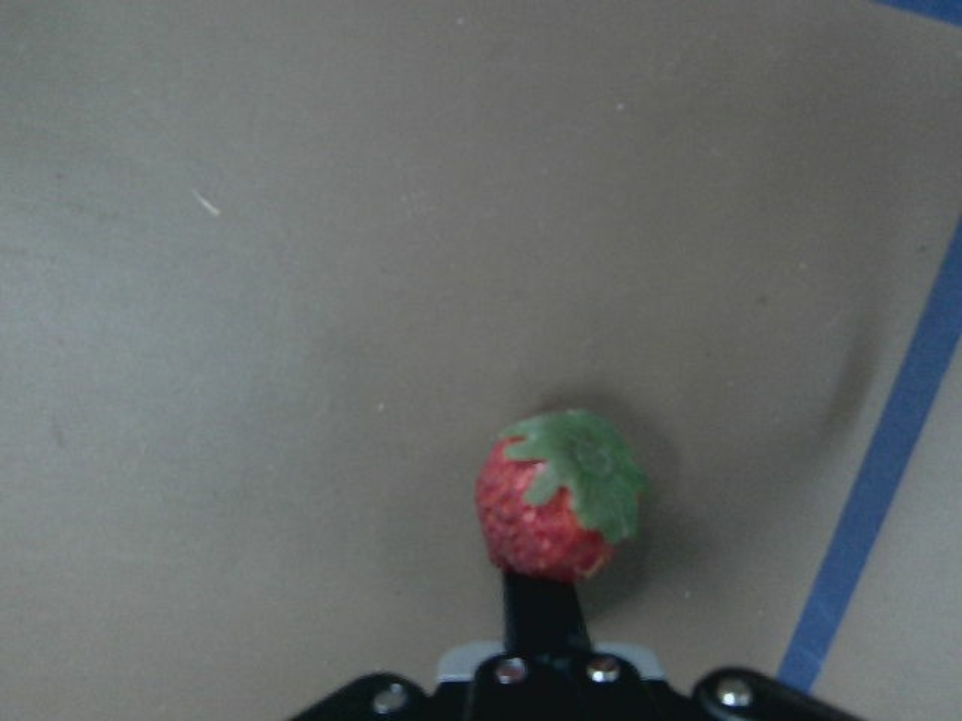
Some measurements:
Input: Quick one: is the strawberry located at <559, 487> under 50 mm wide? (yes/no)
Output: yes
